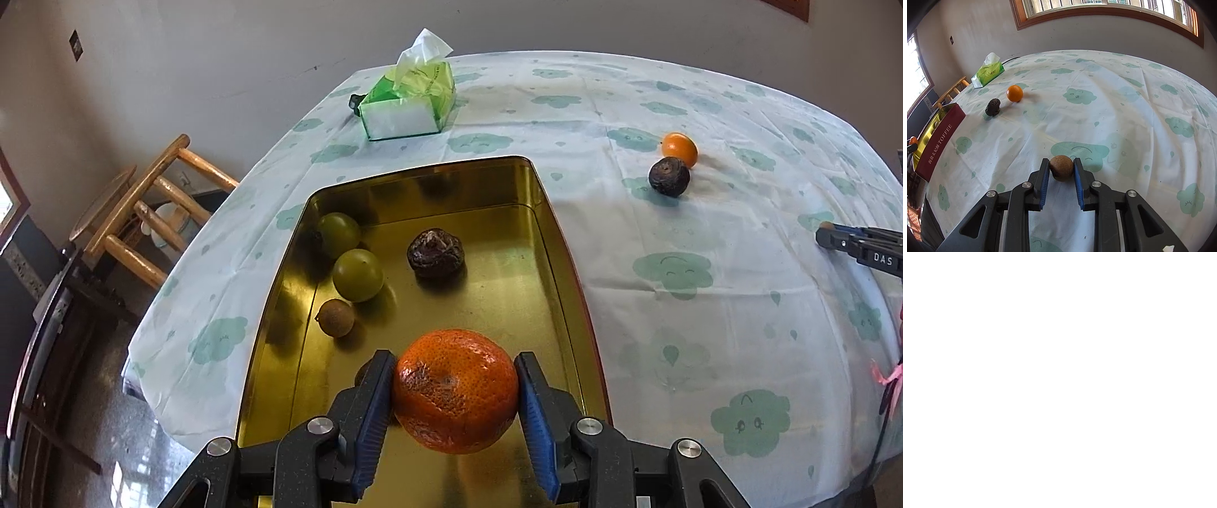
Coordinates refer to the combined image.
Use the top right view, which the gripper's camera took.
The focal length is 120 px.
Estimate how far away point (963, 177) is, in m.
0.135
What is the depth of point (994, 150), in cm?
15.9
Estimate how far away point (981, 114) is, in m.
0.238
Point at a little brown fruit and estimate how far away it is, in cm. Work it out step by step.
Pixel: (1061, 167)
Opposite edges: (1050, 170), (1073, 165)
Apparent size = sqrt((1073 - 1050)^2 + (170 - 165)^2) = 24 px
Physical size ≈ 2.2 cm
Depth = focal length * physical size / apparent size = 120 * 2.2 / 24 = 11.0 cm
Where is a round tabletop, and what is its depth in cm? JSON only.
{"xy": [1100, 96], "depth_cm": 19.5}
